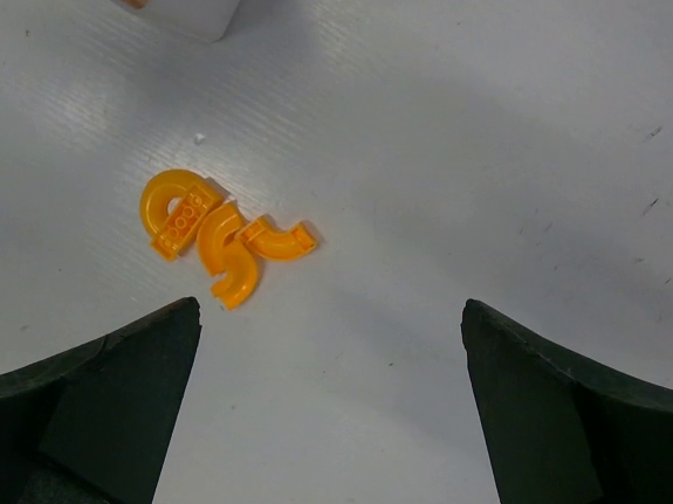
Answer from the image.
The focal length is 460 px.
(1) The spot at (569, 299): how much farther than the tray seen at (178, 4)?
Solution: 0.073 m
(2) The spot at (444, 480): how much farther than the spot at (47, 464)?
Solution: 0.214 m
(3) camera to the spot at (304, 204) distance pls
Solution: 0.255 m
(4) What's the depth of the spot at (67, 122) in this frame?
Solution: 0.260 m
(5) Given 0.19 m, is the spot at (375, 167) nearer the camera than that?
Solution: no
